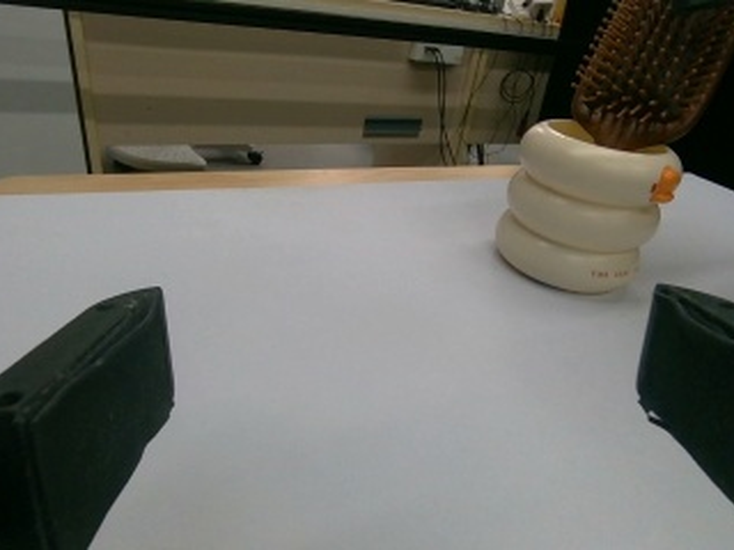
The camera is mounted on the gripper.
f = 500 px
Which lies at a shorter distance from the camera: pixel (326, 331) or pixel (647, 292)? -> pixel (326, 331)
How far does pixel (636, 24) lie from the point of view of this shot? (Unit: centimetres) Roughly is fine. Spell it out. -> thirty-three centimetres
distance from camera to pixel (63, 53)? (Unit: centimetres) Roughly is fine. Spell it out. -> one hundred thirteen centimetres
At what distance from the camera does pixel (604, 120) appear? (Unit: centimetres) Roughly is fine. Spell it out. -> thirty-four centimetres
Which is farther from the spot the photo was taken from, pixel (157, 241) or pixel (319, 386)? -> pixel (157, 241)
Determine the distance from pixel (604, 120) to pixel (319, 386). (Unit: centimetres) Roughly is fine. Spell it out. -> twenty-six centimetres
